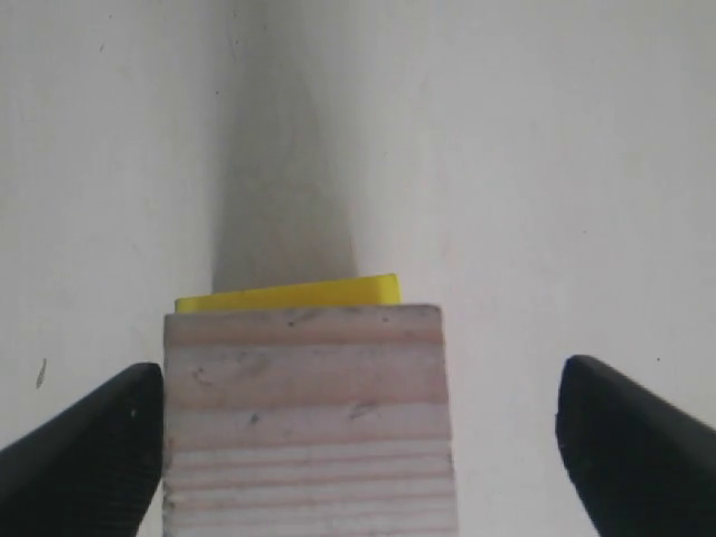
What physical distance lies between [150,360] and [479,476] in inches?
7.06

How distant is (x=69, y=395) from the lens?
266 mm

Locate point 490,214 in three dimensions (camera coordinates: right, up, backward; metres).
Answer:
(0.077, 0.019, -0.316)

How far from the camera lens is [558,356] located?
0.310 m

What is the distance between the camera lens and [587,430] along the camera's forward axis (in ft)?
0.351

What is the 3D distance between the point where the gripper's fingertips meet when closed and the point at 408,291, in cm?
18.3

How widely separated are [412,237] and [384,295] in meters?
0.155

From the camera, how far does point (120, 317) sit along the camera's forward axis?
0.275m

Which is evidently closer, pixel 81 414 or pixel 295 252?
pixel 81 414

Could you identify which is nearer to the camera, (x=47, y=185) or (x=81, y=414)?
(x=81, y=414)

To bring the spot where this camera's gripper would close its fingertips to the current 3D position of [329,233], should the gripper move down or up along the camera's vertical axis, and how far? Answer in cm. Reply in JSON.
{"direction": "up", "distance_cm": 4.1}

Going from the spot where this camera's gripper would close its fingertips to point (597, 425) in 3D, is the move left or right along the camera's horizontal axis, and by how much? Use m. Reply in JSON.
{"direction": "right", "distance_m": 0.043}

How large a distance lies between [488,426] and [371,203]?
136mm

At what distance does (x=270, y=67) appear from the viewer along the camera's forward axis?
30.7 centimetres

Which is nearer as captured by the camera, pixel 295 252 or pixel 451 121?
pixel 295 252

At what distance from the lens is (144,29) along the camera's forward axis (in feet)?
0.977

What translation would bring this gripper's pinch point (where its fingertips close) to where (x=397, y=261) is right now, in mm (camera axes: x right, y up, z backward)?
(21, 26, -183)

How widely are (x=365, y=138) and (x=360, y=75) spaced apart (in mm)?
37

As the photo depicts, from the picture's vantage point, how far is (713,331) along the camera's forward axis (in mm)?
328

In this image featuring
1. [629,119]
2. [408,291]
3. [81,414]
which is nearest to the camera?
[81,414]

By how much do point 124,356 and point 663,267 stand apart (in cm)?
30.4

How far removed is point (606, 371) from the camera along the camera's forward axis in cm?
10.8

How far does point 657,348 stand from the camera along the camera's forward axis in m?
0.321

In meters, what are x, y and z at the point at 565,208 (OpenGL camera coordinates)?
(0.123, 0.023, -0.325)

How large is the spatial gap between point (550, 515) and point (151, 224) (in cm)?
25.9

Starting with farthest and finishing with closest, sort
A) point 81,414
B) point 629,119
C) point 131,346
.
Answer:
1. point 629,119
2. point 131,346
3. point 81,414

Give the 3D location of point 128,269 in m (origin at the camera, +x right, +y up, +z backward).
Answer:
(-0.115, -0.011, -0.279)
